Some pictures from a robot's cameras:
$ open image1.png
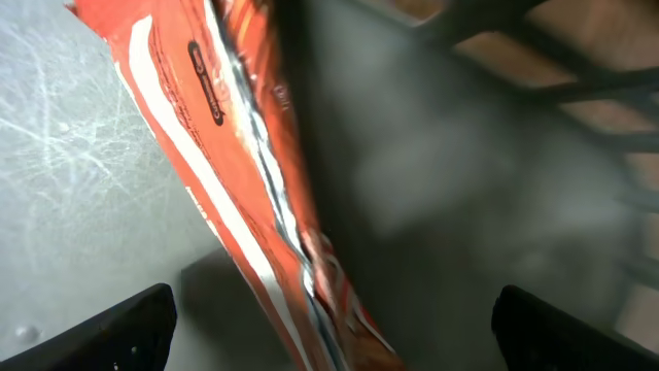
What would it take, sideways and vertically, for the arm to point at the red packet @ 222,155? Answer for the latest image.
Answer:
I'd say 2.7 centimeters to the left and 4.2 centimeters up.
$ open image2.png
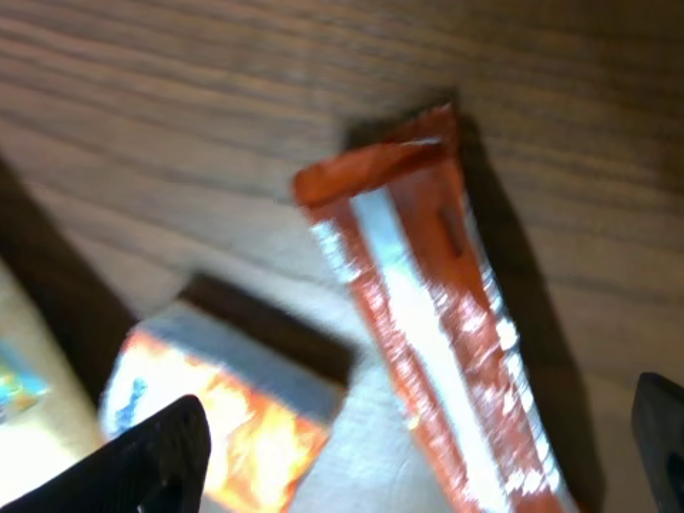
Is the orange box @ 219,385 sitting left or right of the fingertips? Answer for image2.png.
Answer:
The answer is left.
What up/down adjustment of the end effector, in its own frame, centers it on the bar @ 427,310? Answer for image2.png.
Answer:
0.2 centimeters up in the wrist view.
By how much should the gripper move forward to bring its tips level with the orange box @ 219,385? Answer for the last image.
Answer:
4.7 centimeters forward.
